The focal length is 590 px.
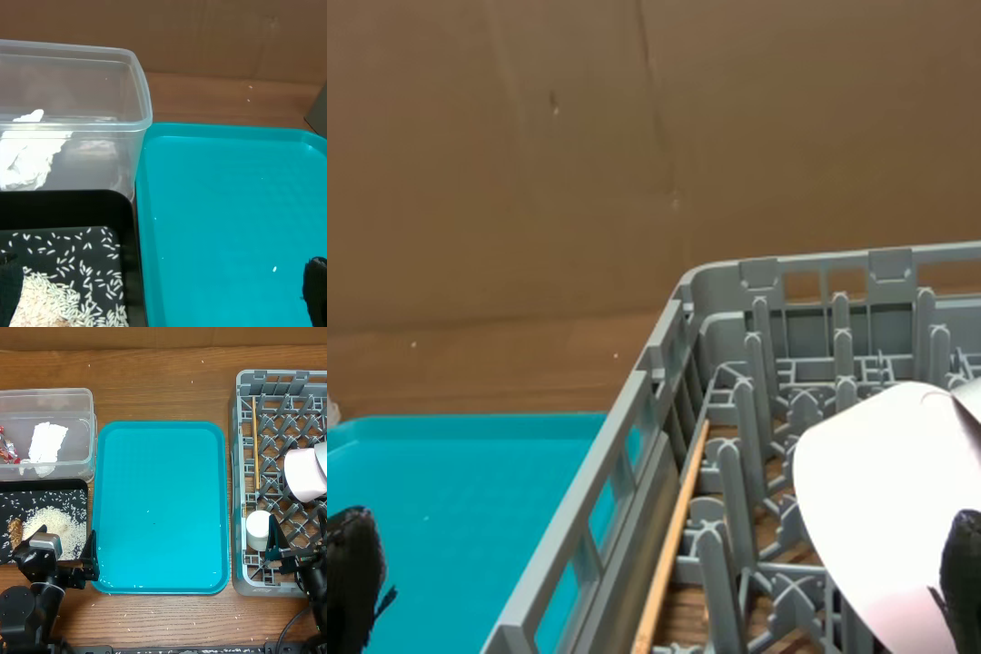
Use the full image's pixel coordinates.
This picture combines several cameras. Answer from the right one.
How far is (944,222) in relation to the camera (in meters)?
0.546

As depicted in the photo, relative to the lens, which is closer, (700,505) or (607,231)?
(700,505)

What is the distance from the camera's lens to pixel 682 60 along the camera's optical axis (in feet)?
1.752

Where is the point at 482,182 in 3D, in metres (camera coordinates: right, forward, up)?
(-0.185, 0.636, 0.156)

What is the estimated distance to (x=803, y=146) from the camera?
54.4 cm

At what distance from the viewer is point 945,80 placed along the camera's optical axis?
0.493m

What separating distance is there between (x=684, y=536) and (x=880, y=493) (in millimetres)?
153

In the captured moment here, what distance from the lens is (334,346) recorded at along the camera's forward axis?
0.740 metres

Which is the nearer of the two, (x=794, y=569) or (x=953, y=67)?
(x=794, y=569)

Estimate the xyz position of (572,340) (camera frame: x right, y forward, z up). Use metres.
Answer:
(-0.085, 0.624, -0.014)

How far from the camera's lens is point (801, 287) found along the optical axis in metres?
0.441

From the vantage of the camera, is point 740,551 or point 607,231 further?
point 607,231

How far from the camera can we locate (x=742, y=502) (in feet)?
0.896

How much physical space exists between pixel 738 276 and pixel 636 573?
238 mm

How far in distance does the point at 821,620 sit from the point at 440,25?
1.949ft

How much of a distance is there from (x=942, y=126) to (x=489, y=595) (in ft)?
1.664

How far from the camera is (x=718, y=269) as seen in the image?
1.473ft
